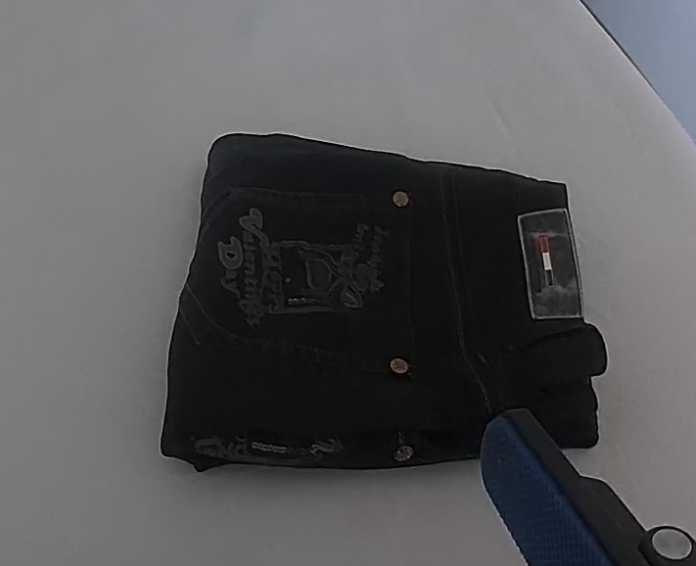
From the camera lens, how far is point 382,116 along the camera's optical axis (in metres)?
0.682

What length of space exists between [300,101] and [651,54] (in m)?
2.280

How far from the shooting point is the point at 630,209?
62.4 cm

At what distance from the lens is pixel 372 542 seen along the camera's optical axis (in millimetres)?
373

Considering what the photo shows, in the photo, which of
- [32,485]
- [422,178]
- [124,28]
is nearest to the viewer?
[32,485]

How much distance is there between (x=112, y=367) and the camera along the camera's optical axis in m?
0.428

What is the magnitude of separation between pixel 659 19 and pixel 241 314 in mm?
2541

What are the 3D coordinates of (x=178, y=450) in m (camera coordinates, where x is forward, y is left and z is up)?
(0.378, 0.107, -0.110)

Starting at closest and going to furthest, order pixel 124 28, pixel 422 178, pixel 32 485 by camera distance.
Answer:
pixel 32 485 → pixel 422 178 → pixel 124 28

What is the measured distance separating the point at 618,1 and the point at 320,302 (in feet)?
9.156

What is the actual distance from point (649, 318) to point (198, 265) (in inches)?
16.05

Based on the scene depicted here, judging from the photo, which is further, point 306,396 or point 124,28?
point 124,28

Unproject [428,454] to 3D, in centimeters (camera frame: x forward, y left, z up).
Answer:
(40.5, -5.7, -11.6)

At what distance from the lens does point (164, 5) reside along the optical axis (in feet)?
2.690

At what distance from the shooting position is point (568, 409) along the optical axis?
0.419 metres

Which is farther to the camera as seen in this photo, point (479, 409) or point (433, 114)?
point (433, 114)

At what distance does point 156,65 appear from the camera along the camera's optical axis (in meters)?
0.707

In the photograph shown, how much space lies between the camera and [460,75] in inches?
30.28

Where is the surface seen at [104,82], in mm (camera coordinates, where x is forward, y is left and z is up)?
(673, 291, 245)

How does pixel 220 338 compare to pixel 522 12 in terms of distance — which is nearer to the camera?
pixel 220 338

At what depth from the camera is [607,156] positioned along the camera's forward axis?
0.687m

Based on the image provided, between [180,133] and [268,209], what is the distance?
183 mm

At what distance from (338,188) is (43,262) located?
0.267 m
